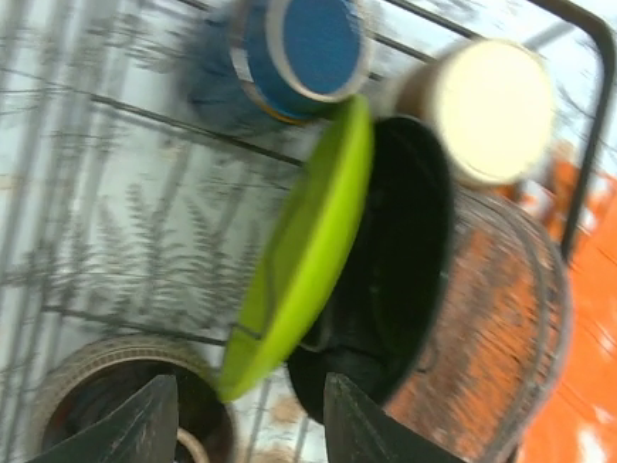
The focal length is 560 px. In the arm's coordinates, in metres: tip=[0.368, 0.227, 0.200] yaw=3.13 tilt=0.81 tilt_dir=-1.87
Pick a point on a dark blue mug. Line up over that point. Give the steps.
Dark blue mug: at (275, 57)
Spot straight below the gripper: (165, 317)
Gap right in the picture: about 0.032 m
Gap up in the picture: about 0.112 m
Picture right, in the arm's axes = (cos(yaw), sin(yaw)) = (cos(3.13), sin(3.13)) = (-1.000, 0.012)
Picture up, in the arm's axes = (-sin(yaw), cos(yaw)) = (-0.012, -1.000)
Move = gap right * picture right + gap up * picture up = 0.032 * (-1.000, 0.012) + 0.112 * (-0.012, -1.000) = (-0.033, -0.112) m
Target = tip + move = (0.368, 0.227) + (-0.033, -0.112) = (0.335, 0.115) m
Length of the move = sqrt((-0.033)^2 + (-0.112)^2) = 0.117 m
Lined up already (within 0.02 m)? 0.117 >= 0.02, so no
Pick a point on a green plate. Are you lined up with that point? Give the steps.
Green plate: at (309, 244)
Spot straight below the gripper: (165, 317)
Gap right in the picture: about 0.044 m
Gap up in the picture: about 0.040 m
Picture right, in the arm's axes = (cos(yaw), sin(yaw)) = (cos(3.13), sin(3.13)) = (-1.000, 0.012)
Picture up, in the arm's axes = (-sin(yaw), cos(yaw)) = (-0.012, -1.000)
Move = gap right * picture right + gap up * picture up = 0.044 * (-1.000, 0.012) + 0.040 * (-0.012, -1.000) = (-0.044, -0.039) m
Target = tip + move = (0.368, 0.227) + (-0.044, -0.039) = (0.324, 0.188) m
Length of the move = sqrt((-0.044)^2 + (-0.039)^2) = 0.059 m
Lined up (within 0.02 m)? 0.059 >= 0.02, so no
